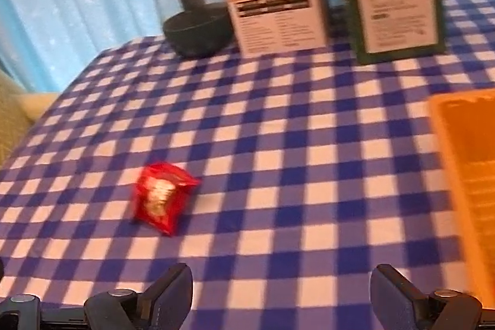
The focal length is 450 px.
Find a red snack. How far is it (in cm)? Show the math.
Position in the image: (162, 187)
Endpoints: (147, 222), (176, 166)
Apparent span = √((176 - 147)² + (222 - 166)²) = 63 px
Real span ≈ 6.3 cm
Depth = focal length · real span / apparent span = 450 · 6.3 / 63 = 45.0 cm
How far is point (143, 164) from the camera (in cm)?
51.5
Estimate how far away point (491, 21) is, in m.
0.607
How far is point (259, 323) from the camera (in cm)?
32.1
